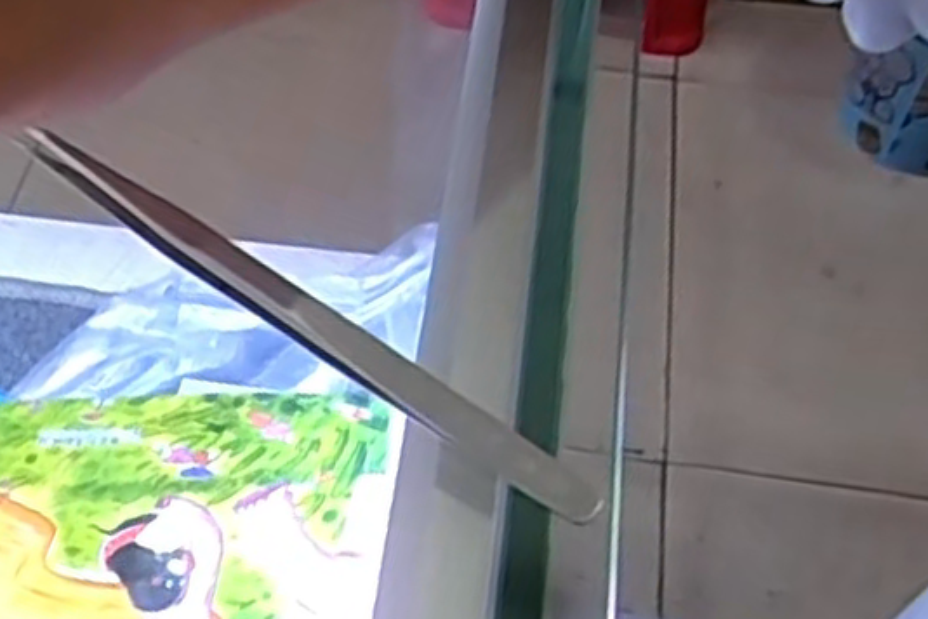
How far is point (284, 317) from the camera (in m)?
0.195
